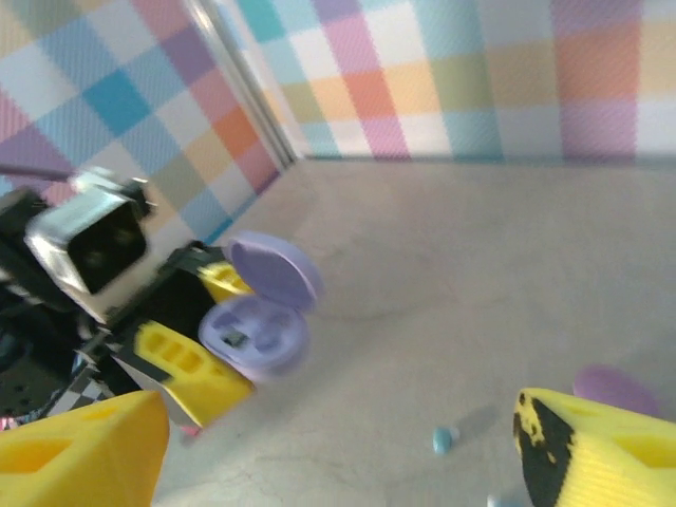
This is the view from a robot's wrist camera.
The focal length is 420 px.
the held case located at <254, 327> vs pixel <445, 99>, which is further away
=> pixel <445, 99>
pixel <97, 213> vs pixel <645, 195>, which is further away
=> pixel <645, 195>
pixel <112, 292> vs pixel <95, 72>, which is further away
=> pixel <95, 72>
